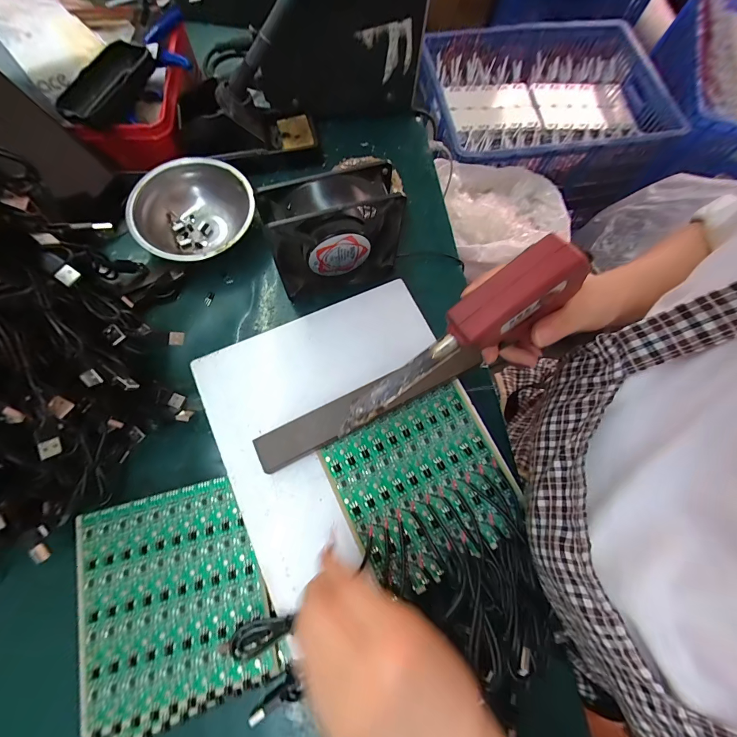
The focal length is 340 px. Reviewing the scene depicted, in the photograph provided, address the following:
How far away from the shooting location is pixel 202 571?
28.4 centimetres

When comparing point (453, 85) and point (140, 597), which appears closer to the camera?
point (140, 597)

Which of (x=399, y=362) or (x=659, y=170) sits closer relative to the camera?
(x=399, y=362)

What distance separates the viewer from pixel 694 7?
1.250 meters

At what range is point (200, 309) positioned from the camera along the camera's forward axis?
371 millimetres

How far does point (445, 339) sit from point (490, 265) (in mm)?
663

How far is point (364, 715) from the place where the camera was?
155 mm

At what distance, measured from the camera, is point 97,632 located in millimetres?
269

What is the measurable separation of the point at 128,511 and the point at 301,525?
0.494 feet

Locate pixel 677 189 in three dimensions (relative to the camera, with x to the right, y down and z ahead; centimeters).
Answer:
(73.0, -42.4, 81.4)

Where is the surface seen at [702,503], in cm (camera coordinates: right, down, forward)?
(17.4, 7.0, 17.9)

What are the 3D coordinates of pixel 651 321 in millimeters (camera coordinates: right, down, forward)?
(172, -29, 210)

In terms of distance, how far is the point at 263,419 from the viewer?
12.04 inches

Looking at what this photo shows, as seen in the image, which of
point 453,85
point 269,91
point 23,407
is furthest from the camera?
point 453,85

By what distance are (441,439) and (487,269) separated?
2.024ft

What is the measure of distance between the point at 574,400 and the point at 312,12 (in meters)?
0.445

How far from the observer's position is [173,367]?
350 millimetres

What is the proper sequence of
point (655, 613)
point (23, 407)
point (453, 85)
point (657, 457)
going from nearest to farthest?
point (655, 613) → point (657, 457) → point (23, 407) → point (453, 85)

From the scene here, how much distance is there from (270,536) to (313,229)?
261 millimetres

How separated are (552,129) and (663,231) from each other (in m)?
0.497

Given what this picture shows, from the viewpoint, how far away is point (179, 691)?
0.853ft

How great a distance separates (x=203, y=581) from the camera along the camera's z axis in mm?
282

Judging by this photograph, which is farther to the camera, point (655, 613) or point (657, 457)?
point (657, 457)
